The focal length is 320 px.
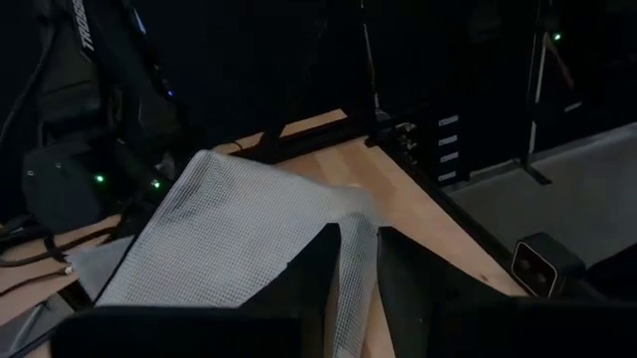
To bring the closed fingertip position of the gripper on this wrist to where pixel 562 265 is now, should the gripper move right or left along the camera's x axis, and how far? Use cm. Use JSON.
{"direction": "right", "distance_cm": 19.3}

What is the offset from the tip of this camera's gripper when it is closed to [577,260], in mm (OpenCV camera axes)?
(208, 47, 161)

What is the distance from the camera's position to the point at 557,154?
192.1 centimetres

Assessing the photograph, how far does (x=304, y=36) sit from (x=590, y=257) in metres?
1.44

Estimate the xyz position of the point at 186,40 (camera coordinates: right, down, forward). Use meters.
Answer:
(-0.278, -0.294, 0.664)

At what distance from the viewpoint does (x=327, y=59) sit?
0.72 meters

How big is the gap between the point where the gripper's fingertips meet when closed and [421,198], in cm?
37.5

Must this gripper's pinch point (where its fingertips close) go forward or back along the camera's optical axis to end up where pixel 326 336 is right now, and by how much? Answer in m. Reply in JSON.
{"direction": "back", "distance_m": 0.044}

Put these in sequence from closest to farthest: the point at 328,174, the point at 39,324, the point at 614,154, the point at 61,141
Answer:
the point at 61,141, the point at 39,324, the point at 328,174, the point at 614,154

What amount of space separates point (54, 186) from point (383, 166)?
1.443ft

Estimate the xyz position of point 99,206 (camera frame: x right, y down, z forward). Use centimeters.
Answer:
(-19.7, 2.2, 28.4)

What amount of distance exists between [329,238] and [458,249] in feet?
1.06

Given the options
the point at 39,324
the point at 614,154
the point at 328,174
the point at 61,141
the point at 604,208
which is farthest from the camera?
the point at 614,154

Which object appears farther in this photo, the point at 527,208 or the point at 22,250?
the point at 527,208

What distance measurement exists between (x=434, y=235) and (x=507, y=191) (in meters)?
1.61

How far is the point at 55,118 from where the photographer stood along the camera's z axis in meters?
0.32

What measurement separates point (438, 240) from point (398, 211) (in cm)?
7.5

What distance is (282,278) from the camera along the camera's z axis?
67 millimetres

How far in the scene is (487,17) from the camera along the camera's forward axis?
698mm

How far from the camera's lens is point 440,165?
0.74 meters

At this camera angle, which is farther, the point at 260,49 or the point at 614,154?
the point at 614,154

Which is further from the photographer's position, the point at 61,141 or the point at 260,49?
the point at 260,49

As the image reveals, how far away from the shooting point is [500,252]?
0.35m

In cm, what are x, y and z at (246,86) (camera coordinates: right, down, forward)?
(-16.9, -21.7, 72.9)

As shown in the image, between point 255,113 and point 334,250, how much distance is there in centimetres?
72.1

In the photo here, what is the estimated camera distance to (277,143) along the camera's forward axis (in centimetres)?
67.3

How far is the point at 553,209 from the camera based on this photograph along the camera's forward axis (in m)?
1.57
